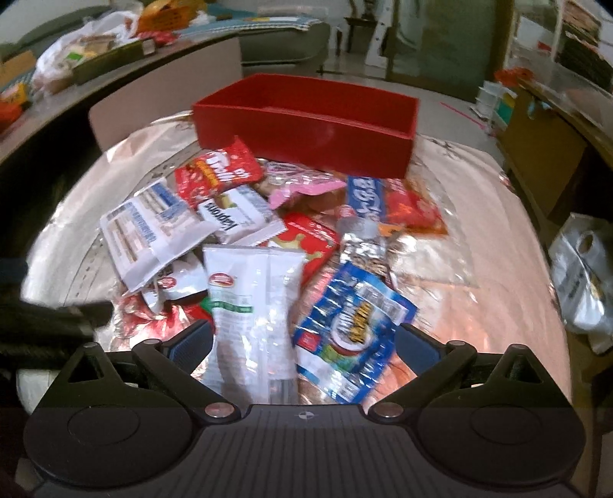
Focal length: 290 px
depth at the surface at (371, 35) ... 78.5 inches
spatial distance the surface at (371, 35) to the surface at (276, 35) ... 78.7 inches
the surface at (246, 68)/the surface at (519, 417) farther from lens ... the surface at (246, 68)
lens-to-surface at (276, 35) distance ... 27.7 inches
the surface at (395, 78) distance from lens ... 60.0 inches
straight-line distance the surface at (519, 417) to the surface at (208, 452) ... 2.6 inches
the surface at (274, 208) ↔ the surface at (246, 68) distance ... 33.3 inches
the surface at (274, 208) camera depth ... 9.8 inches
